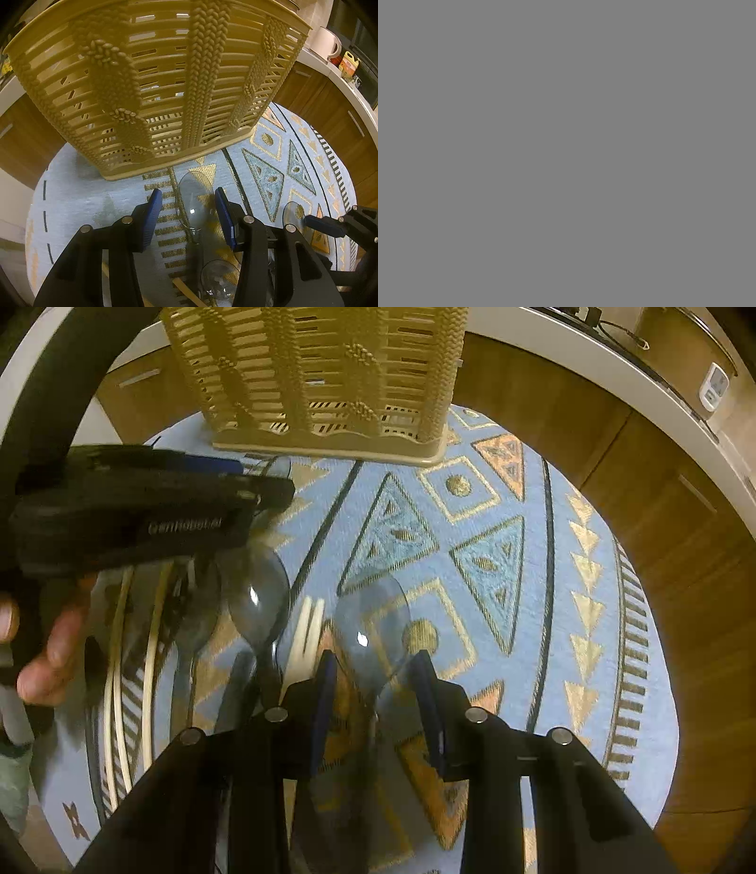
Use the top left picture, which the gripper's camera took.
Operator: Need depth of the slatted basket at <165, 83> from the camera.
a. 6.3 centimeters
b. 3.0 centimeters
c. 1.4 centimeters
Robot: a
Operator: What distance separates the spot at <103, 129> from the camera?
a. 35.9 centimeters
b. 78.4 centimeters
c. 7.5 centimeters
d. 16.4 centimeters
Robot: c
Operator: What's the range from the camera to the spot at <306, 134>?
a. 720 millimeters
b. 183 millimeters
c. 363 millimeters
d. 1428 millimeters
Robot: b
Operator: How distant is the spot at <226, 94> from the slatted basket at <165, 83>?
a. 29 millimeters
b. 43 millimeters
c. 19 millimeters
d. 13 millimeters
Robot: b
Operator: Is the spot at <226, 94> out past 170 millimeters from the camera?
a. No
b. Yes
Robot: a
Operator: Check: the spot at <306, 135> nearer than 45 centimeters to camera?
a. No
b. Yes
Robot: b
